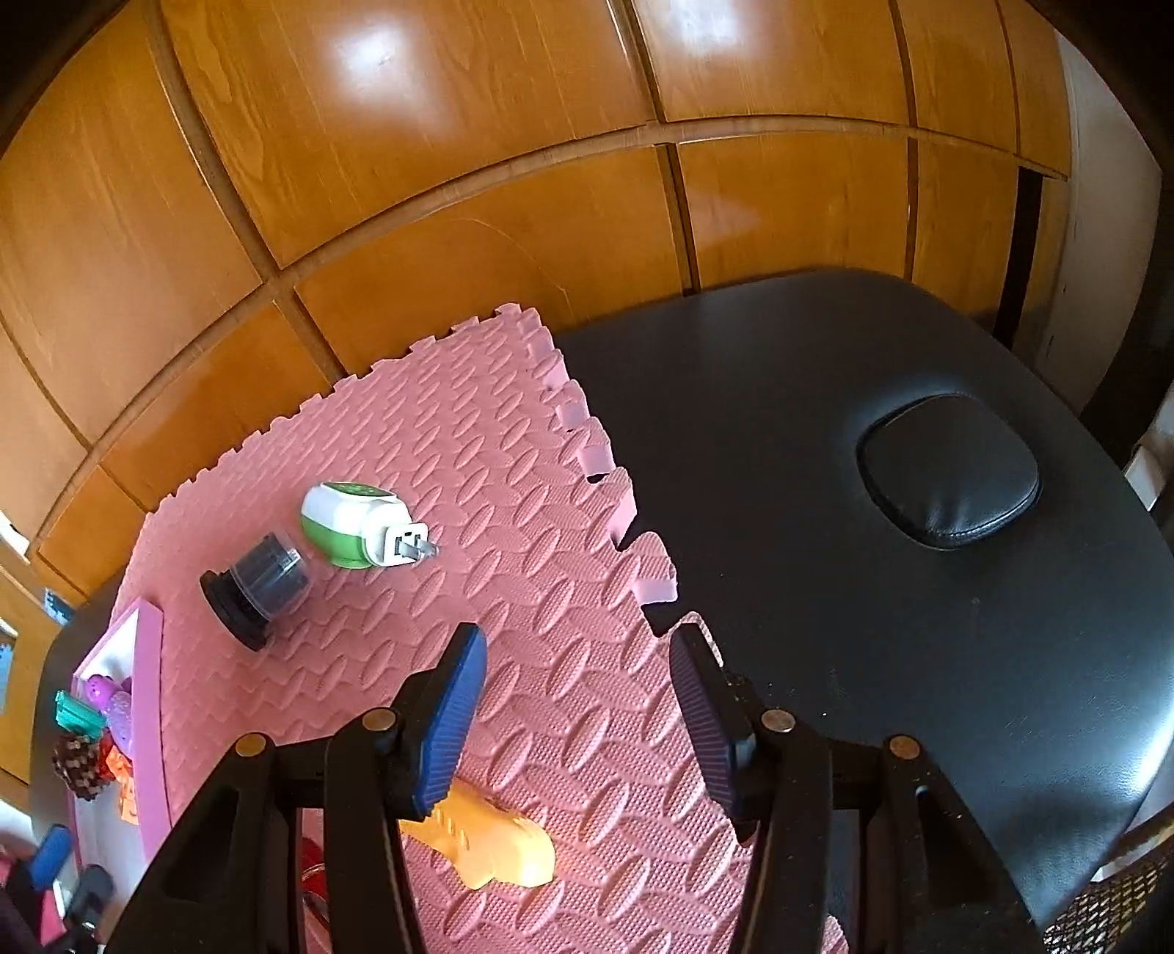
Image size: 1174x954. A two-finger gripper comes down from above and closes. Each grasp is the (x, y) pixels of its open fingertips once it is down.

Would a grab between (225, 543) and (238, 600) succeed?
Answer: No

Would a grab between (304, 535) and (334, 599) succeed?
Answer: No

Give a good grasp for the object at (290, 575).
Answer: [[227, 633], [302, 529]]

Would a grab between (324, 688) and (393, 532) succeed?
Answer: No

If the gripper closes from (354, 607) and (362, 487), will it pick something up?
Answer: Yes

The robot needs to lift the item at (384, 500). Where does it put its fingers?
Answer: [[351, 587], [401, 487]]

